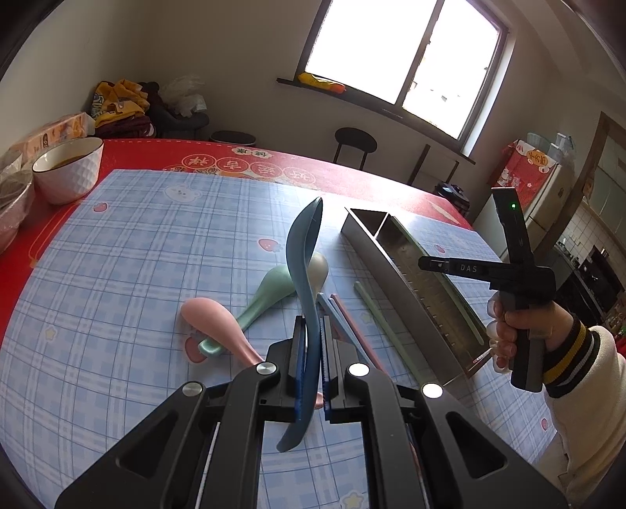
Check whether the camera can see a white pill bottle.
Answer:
No
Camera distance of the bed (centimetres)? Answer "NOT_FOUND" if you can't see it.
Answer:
NOT_FOUND
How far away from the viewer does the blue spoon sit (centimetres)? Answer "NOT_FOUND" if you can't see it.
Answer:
12.6 cm
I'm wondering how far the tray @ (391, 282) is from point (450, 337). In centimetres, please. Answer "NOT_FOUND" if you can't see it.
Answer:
11.5 cm
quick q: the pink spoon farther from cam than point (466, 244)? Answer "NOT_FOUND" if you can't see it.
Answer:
No
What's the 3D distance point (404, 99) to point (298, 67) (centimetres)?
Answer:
73.9 cm
